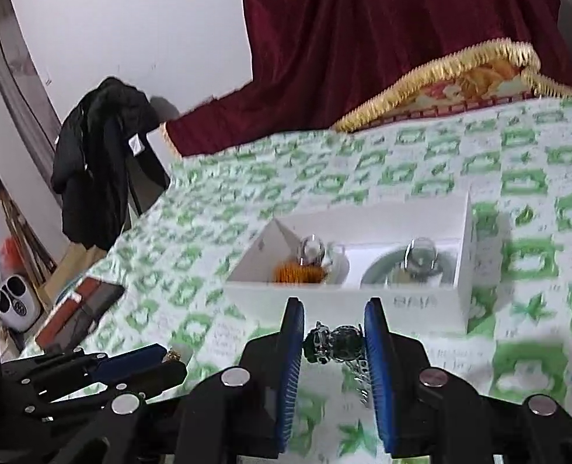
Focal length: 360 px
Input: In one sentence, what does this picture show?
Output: A robot gripper's dark jaws hold a small, dark, bumpy object in front of an open white box on a green-and-white patterned cloth.
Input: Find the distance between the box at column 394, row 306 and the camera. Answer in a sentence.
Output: The z-distance from the camera to the box at column 394, row 306 is 20.9 cm.
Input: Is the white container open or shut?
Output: Open
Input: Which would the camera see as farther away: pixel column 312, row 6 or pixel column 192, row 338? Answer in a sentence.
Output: When pixel column 312, row 6 and pixel column 192, row 338 are compared by camera distance, the farther is pixel column 312, row 6.
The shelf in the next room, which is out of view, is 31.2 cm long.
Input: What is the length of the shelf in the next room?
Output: 31.2 cm
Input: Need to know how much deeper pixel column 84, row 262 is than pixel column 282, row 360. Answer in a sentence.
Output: The depth of pixel column 84, row 262 exceeds that of pixel column 282, row 360 by 121.9 cm.
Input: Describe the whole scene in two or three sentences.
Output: A dark gripper reaches in from the bottom of the view, with a small dark lumpy object between its jaws. Beyond it, an open white box holding several items sits on a white cloth with a green leafy pattern. A dark red cloth with gold fringe hangs at the back, and black clothing hangs on the left.
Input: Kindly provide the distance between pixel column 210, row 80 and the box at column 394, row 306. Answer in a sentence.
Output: Measured point to point, pixel column 210, row 80 and the box at column 394, row 306 are 98.1 cm apart.
